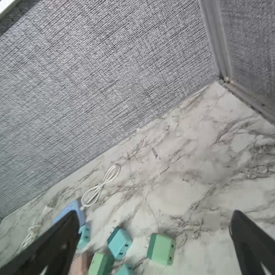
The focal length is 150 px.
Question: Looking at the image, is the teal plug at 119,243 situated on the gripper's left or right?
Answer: left

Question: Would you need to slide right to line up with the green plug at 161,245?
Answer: yes

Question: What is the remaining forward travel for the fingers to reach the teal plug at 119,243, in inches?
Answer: about 5.4 inches

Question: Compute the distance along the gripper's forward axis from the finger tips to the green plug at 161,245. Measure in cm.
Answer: about 10.8 centimeters

